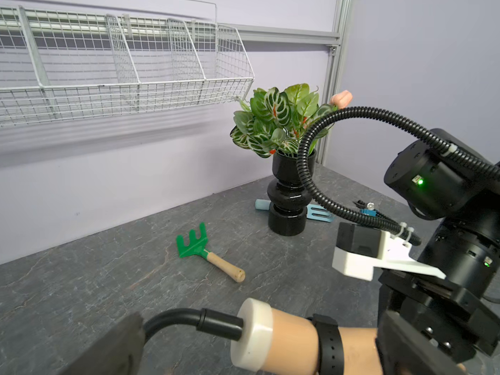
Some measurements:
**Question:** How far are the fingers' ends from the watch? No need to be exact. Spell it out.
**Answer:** One hundred forty-five millimetres.

